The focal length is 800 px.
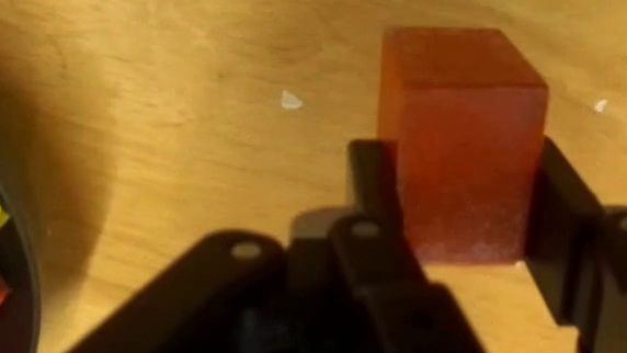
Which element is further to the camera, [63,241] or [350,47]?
[63,241]

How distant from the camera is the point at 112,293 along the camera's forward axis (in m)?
0.302

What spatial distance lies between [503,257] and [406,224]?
0.021 metres

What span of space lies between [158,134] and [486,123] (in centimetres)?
15.4

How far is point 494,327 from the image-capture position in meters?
0.323

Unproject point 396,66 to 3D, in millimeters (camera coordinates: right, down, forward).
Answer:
(17, -22, 160)

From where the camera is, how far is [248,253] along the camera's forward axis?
0.117m

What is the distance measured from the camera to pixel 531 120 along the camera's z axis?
0.149 metres

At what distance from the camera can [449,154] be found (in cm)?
15.1

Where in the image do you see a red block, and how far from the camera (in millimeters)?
(469, 173), 153 millimeters

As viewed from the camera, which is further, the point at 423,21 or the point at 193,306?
the point at 423,21

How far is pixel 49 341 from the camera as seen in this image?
31.1cm

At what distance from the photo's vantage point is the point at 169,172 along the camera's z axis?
0.283 m

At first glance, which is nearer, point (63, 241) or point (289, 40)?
point (289, 40)

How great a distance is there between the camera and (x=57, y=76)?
0.870 feet

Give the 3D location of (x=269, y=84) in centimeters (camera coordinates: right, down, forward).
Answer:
(-1.5, -3.1, 27.2)

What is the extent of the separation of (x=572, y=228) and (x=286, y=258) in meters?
0.049

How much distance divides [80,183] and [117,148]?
0.062ft
